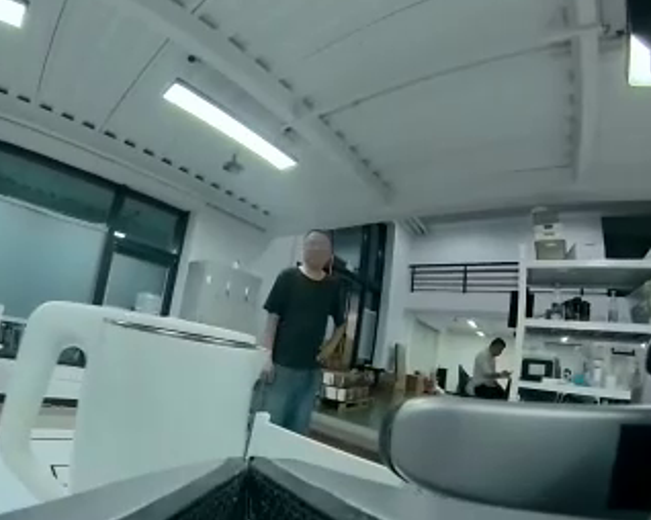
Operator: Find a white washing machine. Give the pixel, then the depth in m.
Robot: not in the image
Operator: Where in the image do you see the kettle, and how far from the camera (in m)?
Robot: 142,404, 0.15 m
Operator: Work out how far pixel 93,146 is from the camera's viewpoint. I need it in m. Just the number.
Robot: 2.57
